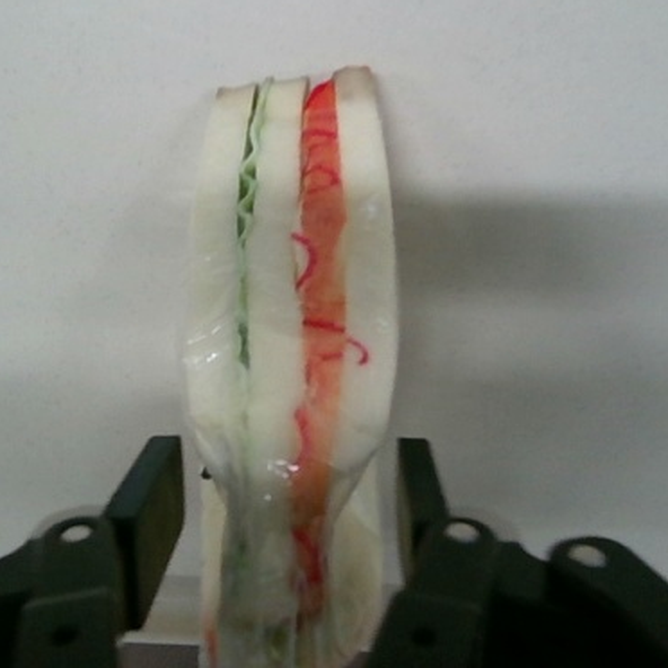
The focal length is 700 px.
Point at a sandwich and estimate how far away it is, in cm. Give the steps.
Pixel: (297, 257)
Endpoints: (184, 367), (395, 367)
Span in the image = 395 - 184 = 211 px
True span ≈ 4.6 cm
Depth = focal length × true span / span in the image = 700 × 4.6 / 211 = 15.3 cm
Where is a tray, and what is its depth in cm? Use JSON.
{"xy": [661, 22], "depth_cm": 20.0}
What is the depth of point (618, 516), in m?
0.24
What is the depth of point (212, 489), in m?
0.16
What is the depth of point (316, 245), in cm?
15.5
